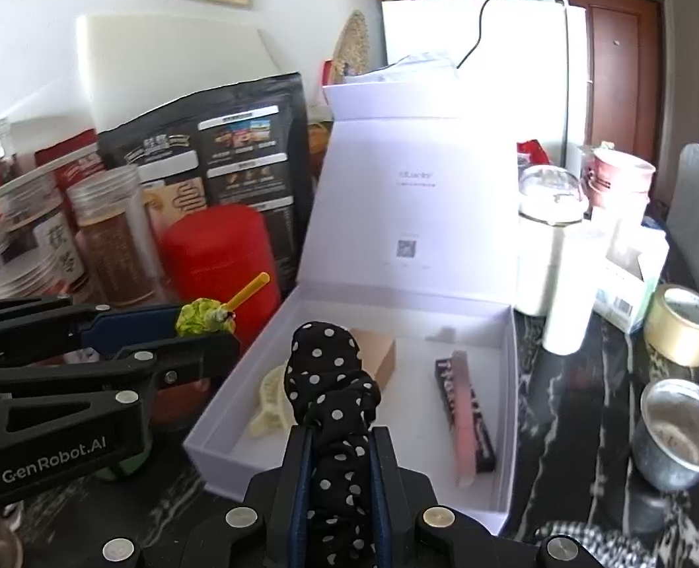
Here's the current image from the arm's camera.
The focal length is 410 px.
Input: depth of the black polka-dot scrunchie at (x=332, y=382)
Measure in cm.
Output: about 13.0 cm
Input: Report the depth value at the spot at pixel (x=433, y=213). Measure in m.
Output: about 0.414 m
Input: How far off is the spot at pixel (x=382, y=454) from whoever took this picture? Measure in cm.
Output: about 9.5 cm
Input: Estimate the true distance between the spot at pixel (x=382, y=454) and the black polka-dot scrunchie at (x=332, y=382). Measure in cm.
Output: about 3.8 cm
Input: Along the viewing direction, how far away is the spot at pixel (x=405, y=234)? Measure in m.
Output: about 0.414 m
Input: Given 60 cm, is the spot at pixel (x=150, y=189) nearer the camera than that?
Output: yes
